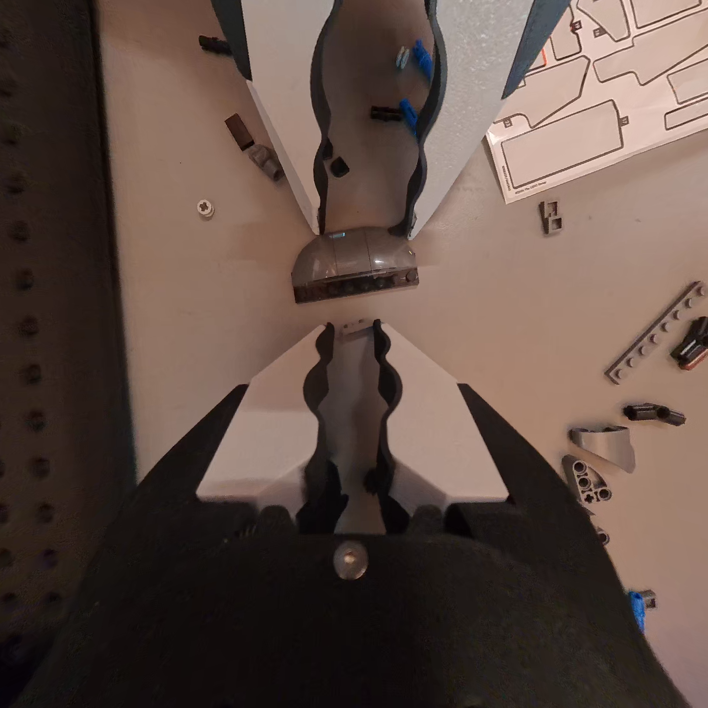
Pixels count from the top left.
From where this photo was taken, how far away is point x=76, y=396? 14.2 cm.
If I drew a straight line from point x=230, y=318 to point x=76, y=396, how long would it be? 7.9 cm.
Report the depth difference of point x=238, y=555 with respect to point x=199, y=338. -10.9 cm.
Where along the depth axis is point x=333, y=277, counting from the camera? 14.9 cm.
